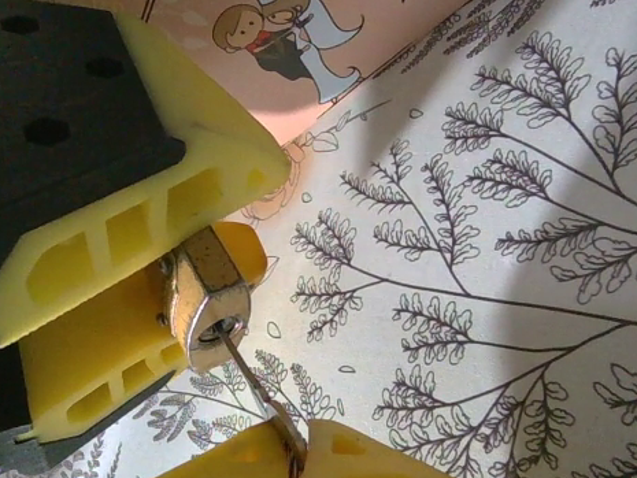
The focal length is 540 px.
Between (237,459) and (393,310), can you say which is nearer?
(237,459)

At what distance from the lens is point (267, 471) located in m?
0.07

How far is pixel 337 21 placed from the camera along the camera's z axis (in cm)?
13.0

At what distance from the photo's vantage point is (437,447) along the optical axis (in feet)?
0.31

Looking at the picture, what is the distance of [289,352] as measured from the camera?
13.2cm

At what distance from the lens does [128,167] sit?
71mm

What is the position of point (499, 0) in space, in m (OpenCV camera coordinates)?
(0.039, -0.051, 0.118)

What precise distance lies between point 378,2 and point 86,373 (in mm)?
102

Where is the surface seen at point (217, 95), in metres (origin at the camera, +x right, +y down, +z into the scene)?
(-0.017, -0.024, 0.090)

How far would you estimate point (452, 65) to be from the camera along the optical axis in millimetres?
123

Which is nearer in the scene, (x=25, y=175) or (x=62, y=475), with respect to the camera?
(x=25, y=175)

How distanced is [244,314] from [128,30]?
53mm

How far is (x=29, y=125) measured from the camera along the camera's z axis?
6.9 cm

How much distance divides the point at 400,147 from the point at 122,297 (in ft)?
0.23

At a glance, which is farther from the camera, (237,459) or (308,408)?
(308,408)

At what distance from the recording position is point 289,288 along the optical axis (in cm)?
14.1

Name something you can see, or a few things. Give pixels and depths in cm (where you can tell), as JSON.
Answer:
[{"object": "small brass padlock", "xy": [204, 304], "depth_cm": 9.2}, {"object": "thin metal key", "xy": [260, 396]}]

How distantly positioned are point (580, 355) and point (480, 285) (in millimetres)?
22
